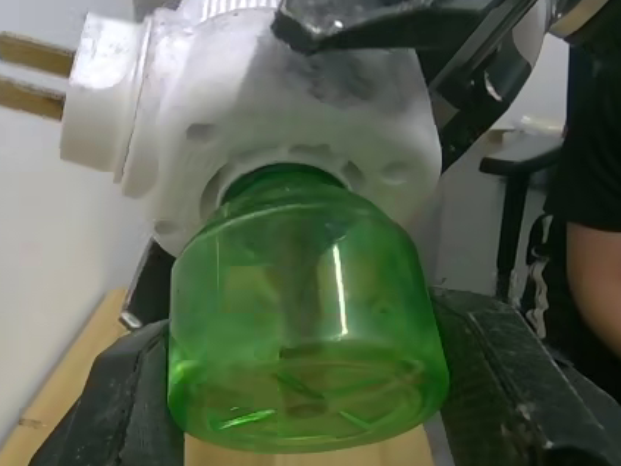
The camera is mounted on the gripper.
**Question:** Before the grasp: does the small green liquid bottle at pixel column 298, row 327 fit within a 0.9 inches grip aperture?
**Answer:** no

